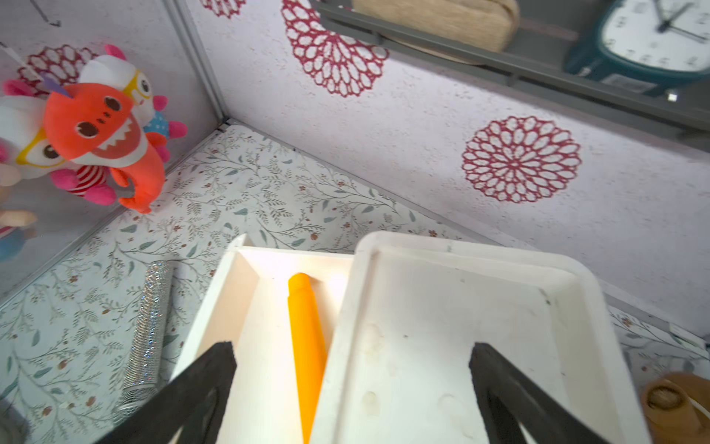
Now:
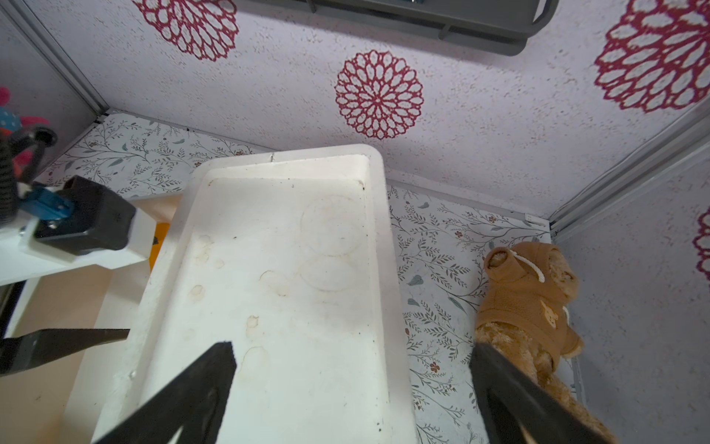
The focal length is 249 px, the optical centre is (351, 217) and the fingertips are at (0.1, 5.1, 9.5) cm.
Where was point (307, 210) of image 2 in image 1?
[484, 318]
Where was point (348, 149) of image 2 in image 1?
[548, 260]
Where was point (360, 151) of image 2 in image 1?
[566, 266]
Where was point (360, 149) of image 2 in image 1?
[566, 264]
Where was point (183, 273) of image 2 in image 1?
[354, 371]
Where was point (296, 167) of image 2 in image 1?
[475, 263]
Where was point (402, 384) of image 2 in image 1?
out of view
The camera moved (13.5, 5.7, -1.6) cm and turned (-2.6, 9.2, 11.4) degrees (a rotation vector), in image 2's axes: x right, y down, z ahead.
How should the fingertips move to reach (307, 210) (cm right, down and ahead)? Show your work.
In image 1: (484, 318)
Lens distortion: small
With the camera's turn undone = (484, 318) rotated by (2.6, -9.2, -11.4) degrees = (449, 276)
Disparity in x = 449 - 307 = 142 px
Pixels from centre = 449 - 351 = 98 px
Depth = (focal length × move right - pixels from centre × move ahead) / disparity = (249 × 13.5 - 98 × (-1.6)) / 142 = (3361.5 - (-156.8)) / 142 = 3518.3 / 142 = 24.8 cm
Right of the camera = (x - centre x) × depth / focal length = (307 - 351) × 24.8 / 249 = -4.4 cm
Down from the camera = (y - centre y) × depth / focal length = (210 - 217) × 24.8 / 249 = -0.7 cm
From the fingertips = (right, down, depth) - fingertips = (-4.4, -0.7, 24.8) - (0.1, 5.1, 9.5) = (-4.5, -5.8, 15.3) cm
Between the fingers? no
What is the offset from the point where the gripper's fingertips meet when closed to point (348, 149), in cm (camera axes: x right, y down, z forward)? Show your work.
In image 1: (548, 260)
Lens distortion: small
With the camera's turn undone = (548, 260) rotated by (2.6, -9.2, -11.4) degrees = (492, 213)
Disparity in x = 492 - 348 = 144 px
Pixels from centre = 492 - 351 = 141 px
Depth = (focal length × move right - pixels from centre × move ahead) / disparity = (249 × 13.5 - 141 × (-1.6)) / 144 = (3361.5 - (-225.6)) / 144 = 3587.1 / 144 = 24.9 cm
Right of the camera ≈ -0.4 cm
Down from the camera ≈ -6.3 cm
From the fingertips = (right, down, depth) - fingertips = (-0.4, -6.3, 24.9) - (0.1, 5.1, 9.5) = (-0.5, -11.4, 15.4) cm
Between the fingers? no
